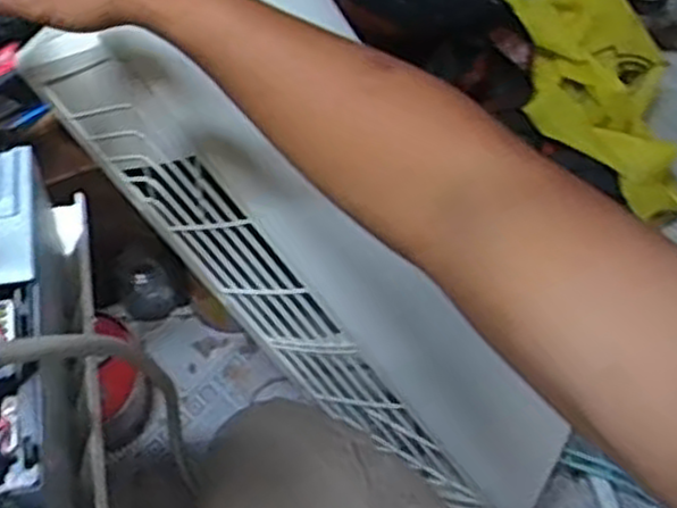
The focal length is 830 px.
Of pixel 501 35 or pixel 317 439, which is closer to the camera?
pixel 317 439

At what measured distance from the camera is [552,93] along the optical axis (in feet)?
4.19

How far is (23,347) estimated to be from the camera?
359mm

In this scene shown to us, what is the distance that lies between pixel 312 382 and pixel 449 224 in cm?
64.0

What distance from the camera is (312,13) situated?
805 millimetres

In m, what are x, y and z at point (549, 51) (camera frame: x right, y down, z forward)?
(0.317, -0.309, 1.290)

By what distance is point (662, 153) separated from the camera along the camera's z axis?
1.38 m

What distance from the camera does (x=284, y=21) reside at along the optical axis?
1.567ft

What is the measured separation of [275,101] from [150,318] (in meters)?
0.84

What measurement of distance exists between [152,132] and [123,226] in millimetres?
431

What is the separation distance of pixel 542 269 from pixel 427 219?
0.07m

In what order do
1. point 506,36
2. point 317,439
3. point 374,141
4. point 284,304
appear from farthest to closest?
point 506,36 > point 284,304 > point 317,439 > point 374,141

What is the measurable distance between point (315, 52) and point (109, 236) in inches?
30.46

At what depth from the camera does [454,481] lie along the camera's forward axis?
41.64 inches

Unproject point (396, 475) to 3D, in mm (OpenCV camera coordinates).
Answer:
(41, 164, 659)

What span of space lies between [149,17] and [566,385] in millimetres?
303

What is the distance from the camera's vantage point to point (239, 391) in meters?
1.25

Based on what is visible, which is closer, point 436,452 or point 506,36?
point 436,452

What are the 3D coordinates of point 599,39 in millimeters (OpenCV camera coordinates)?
(396, -332, 1311)

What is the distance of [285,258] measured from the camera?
85.1 centimetres

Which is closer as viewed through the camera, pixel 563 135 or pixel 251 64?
pixel 251 64

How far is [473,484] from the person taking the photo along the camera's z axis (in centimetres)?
103.0

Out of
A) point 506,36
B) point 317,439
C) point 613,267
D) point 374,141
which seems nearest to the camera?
point 613,267
